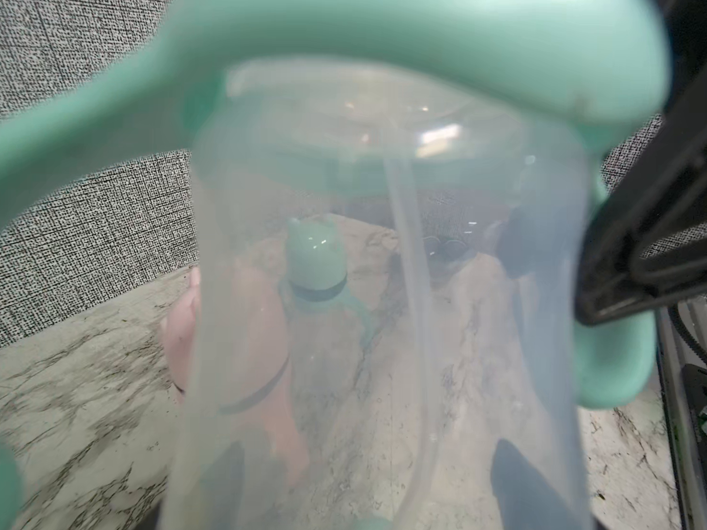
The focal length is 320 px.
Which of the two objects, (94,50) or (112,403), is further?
(94,50)

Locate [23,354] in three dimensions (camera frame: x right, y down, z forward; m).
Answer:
(-0.388, 0.099, 0.387)

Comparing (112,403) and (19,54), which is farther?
(19,54)

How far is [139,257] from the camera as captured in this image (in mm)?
535

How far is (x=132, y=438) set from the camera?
0.310 metres

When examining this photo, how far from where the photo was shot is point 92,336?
41.3 centimetres

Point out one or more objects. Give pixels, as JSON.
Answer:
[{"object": "clear baby bottle", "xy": [389, 297]}]

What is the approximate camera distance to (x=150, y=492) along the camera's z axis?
0.273 metres

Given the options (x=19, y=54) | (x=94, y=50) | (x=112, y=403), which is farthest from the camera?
(x=94, y=50)

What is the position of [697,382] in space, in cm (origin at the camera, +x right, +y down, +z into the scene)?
(38.9, 12.4, 34.9)

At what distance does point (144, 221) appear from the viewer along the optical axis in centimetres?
53.3

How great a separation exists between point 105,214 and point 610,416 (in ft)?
2.313

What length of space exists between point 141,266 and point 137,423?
29.5cm

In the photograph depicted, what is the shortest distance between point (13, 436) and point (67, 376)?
0.213ft

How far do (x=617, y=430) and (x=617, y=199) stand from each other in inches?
15.25

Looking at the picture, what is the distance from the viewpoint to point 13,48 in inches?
15.07

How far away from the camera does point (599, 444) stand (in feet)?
1.032

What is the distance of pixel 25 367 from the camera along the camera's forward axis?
1.221ft
